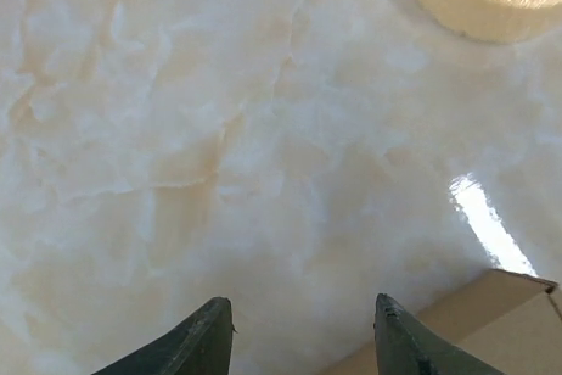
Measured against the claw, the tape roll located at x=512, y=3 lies right.
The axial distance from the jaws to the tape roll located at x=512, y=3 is 114 millimetres.
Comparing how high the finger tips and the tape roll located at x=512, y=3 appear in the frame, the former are lower.
